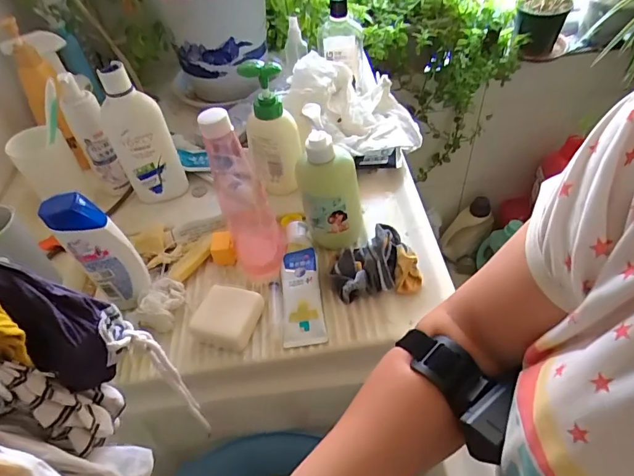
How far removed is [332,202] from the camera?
1.638ft

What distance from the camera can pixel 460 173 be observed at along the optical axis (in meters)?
1.533

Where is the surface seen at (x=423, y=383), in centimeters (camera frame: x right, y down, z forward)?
(7.9, 10.7, 32.6)

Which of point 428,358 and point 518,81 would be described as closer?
point 428,358

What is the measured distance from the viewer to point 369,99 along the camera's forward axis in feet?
2.405

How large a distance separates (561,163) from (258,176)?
1136 millimetres

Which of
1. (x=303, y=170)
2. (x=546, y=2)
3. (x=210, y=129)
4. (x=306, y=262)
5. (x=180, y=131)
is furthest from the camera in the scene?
(x=546, y=2)

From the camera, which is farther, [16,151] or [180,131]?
[180,131]

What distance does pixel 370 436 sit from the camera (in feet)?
1.028

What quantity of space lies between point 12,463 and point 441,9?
47.69 inches

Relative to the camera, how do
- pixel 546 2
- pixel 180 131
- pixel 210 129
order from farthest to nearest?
pixel 546 2, pixel 180 131, pixel 210 129

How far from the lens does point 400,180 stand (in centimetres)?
63.1

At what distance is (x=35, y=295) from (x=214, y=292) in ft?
0.881

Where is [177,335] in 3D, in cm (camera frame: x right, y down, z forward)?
(-16.6, 11.7, 52.8)

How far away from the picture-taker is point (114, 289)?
51.8 cm

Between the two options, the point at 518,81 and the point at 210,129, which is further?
the point at 518,81

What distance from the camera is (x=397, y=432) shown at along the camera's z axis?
0.313 metres

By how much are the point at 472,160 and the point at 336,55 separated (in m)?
0.908

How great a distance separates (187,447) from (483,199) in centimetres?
138.0

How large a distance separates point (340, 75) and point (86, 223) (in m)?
0.417

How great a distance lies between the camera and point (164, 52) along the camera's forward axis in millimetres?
921

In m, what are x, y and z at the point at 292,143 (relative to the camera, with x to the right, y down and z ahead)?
(-0.032, -0.122, 0.572)

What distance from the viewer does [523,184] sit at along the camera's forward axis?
1643 mm
